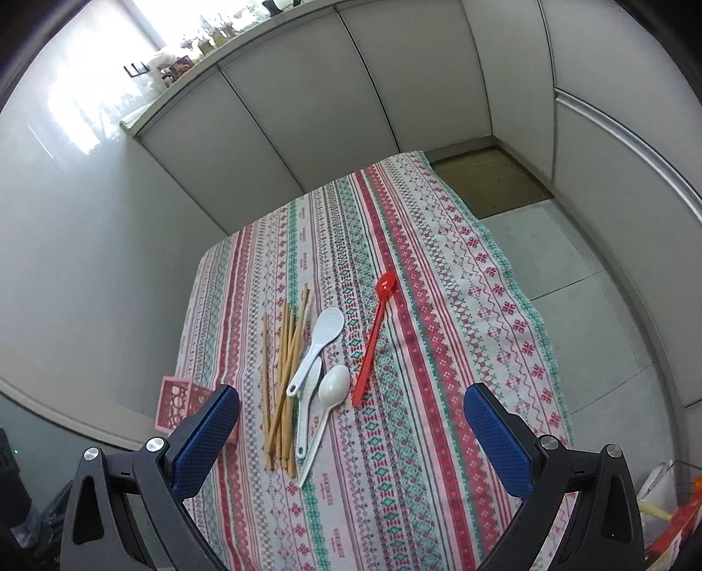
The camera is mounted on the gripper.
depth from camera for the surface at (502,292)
31.2 centimeters
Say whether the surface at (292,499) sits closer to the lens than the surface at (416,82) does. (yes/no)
yes
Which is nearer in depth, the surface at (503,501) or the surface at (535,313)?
the surface at (503,501)
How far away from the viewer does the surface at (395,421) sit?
29.0 centimeters
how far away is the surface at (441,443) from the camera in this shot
25.8 centimeters
